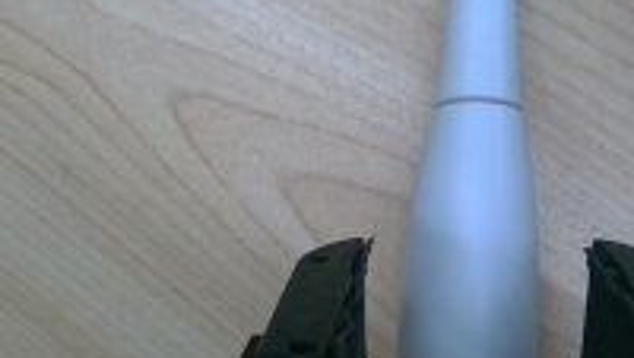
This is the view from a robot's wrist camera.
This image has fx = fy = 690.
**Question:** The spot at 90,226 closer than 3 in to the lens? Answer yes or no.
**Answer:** No

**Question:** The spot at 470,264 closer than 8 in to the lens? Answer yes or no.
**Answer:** Yes

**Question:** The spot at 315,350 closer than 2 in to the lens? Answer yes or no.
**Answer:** No

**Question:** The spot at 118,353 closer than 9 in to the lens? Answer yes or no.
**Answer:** Yes

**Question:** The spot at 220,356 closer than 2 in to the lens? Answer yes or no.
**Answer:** No

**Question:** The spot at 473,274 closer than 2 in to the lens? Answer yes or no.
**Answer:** No

